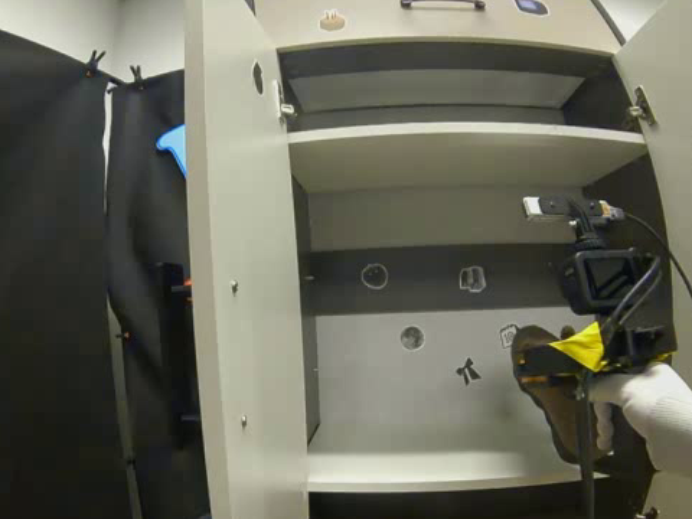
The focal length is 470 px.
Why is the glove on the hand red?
The glove isn't red; it's white.

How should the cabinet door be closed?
Swing it gently, keeping fingers clear

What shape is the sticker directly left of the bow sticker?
Round, like a disc

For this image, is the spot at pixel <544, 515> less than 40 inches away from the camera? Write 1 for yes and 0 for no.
1

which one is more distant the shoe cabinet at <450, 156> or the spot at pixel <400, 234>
The spot at pixel <400, 234>

